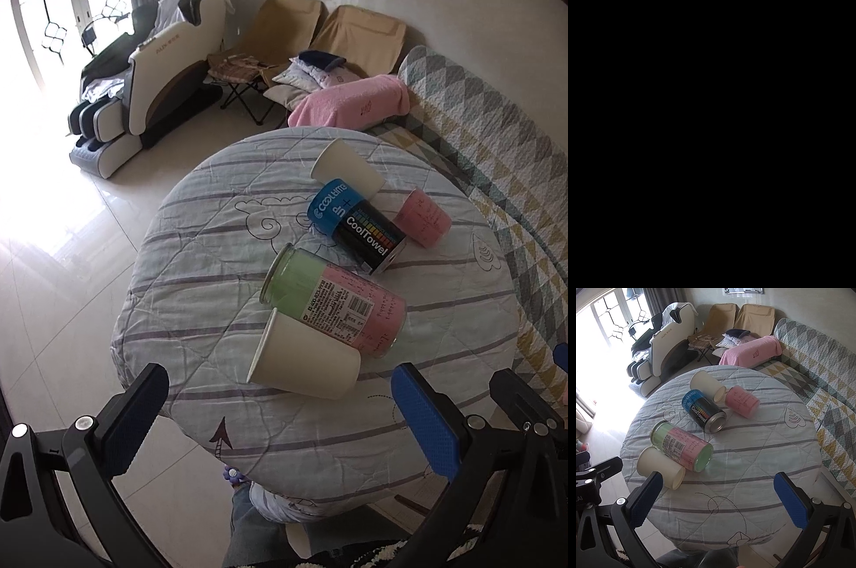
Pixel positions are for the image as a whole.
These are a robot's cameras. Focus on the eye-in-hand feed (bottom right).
(1) Given the massage chair at (661, 348) and the green-and-pink jar at (683, 446), return the one closer to the camera.
Solution: The green-and-pink jar
(2) Tell me: the surface at (675, 418) or the small pink cup at (741, 401), which is nearer the camera?
Solution: The small pink cup at (741, 401)
(3) Find the distance between the round table at (763, 460) and the green-and-pink jar at (683, 446). [centimetres] No need to be exact.
Solution: 17 centimeters
(4) does the surface at (644, 473) sit closer to the lens than the blue-and-black CoolTowel can at (705, 412) does
Reply YES or NO.
Solution: YES
(5) How far is the surface at (609, 481) beyond the surface at (643, 458) as seen from the camera in centimetres? No need to be exact.
Solution: 78 centimeters
(6) how far between the blue-and-black CoolTowel can at (705, 412) and the massage chair at (661, 348)
[centimetres] No need to be exact.
Solution: 156 centimeters
(7) how far away is the round table at (763, 460) from the camera in this shot
[centimetres] No need to be exact.
Solution: 27 centimeters
